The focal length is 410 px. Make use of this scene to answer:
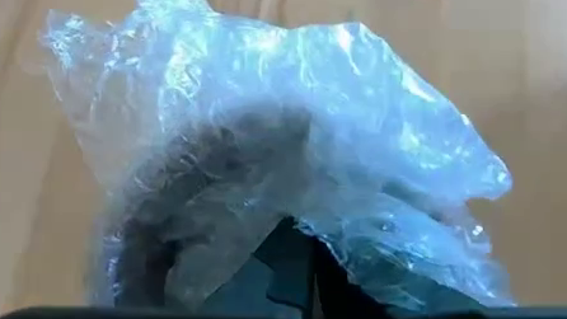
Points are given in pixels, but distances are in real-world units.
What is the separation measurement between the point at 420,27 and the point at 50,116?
0.16m

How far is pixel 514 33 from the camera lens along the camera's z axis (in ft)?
0.59

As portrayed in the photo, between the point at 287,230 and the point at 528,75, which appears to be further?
the point at 528,75

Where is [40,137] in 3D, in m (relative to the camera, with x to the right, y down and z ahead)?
(-0.100, -0.009, 0.168)

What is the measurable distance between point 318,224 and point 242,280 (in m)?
0.03

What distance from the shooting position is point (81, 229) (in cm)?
16.3

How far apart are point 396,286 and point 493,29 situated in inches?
6.26

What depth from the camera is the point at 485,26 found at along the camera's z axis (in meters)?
0.18

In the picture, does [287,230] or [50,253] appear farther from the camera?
[50,253]

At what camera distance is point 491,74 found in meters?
0.18

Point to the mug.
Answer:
[210,202]

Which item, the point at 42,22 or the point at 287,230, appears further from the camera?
the point at 42,22

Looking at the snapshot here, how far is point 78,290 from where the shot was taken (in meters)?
0.16

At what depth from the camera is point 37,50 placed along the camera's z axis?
177 millimetres

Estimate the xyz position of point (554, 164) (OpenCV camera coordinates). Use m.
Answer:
(0.112, 0.002, 0.168)

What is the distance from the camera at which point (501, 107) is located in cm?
17.3

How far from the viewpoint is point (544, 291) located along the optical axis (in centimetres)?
16.0
